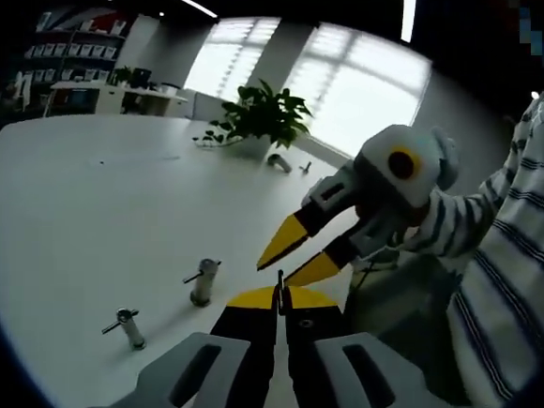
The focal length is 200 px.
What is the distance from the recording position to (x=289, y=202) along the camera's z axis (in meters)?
0.598

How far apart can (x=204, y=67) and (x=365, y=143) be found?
4.311m

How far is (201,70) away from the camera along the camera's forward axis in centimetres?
319.3

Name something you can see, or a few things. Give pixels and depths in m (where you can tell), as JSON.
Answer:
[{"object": "thin cotter pin", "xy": [280, 285]}, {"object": "potted plant", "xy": [260, 116], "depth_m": 0.812}]

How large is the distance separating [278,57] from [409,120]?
80.50 inches

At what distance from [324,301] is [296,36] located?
3295mm

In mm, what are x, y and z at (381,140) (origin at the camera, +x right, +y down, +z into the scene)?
(88, -51, 136)

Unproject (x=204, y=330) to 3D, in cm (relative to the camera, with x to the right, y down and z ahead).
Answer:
(-7.6, 13.9, 17.6)

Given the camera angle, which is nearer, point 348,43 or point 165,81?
point 348,43

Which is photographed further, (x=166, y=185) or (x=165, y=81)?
(x=165, y=81)

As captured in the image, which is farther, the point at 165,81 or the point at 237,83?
the point at 165,81

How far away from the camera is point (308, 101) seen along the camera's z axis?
2.377 meters

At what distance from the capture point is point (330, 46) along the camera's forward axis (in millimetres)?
2035

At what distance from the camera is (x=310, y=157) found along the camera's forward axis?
1.800 meters

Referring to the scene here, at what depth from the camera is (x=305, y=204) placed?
16.4cm

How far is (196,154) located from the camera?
25.49 inches

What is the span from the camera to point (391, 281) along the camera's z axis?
27.0 cm

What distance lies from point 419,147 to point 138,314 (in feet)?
0.997
